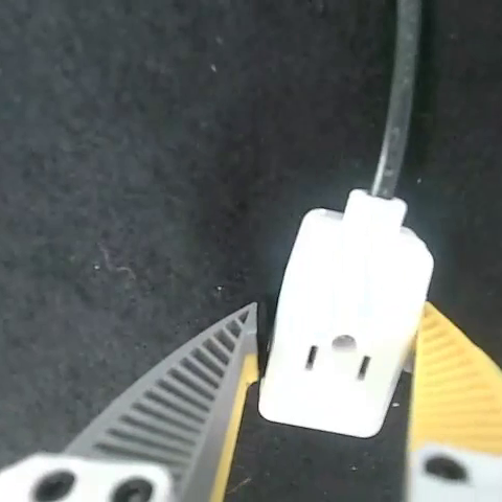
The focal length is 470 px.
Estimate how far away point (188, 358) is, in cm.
10.1
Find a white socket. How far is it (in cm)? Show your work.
Pixel: (357, 272)
Edge pixels: (319, 428), (418, 34)
Span in pixels = √((418 − 319)² + (428 − 34)²) = 406 px
Physical span ≈ 8.9 cm
Depth = focal length × physical span ÷ span in pixels = 470 × 8.9 ÷ 406 = 10.3 cm
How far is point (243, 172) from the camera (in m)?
0.11
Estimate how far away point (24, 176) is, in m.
0.11
